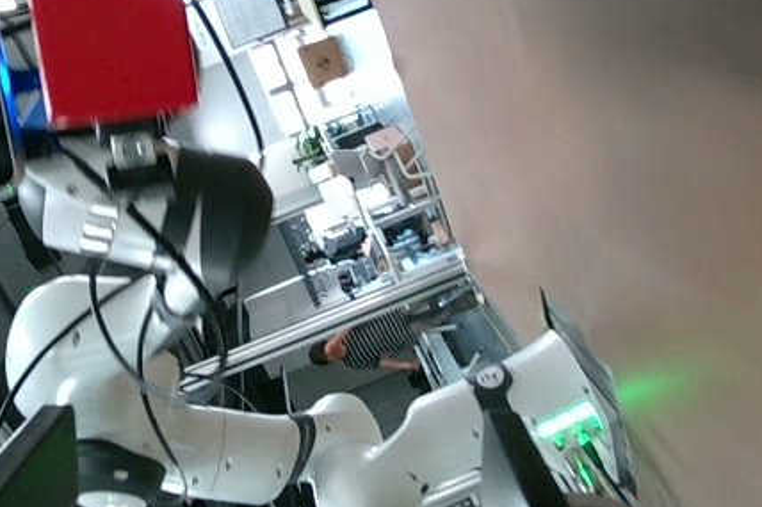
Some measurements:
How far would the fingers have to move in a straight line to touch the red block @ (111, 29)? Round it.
21 cm
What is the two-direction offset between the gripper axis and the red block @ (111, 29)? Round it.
left by 9 cm, up by 11 cm
